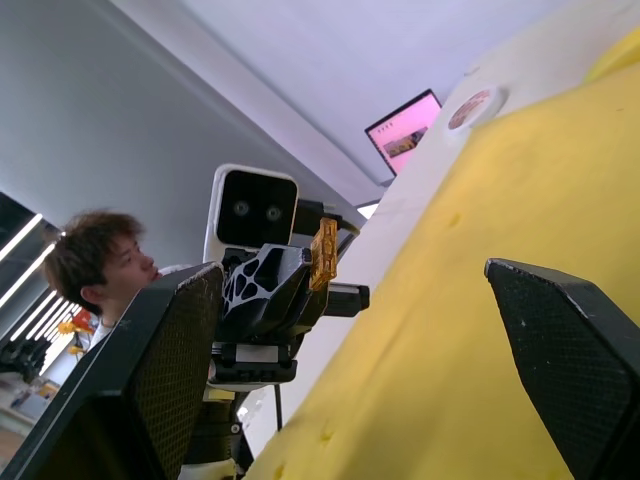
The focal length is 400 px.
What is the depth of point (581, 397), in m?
0.07
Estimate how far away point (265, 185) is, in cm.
21.1
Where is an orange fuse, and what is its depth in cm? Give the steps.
Pixel: (325, 255)
Endpoints: (323, 285), (325, 217)
Span in the image = √((325 − 323)² + (285 − 217)²) = 68 px
Actual span ≈ 2.2 cm
Distance from the camera = focal length × actual span / span in the image = 400 × 2.2 / 68 = 12.9 cm
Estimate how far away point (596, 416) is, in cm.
6.4
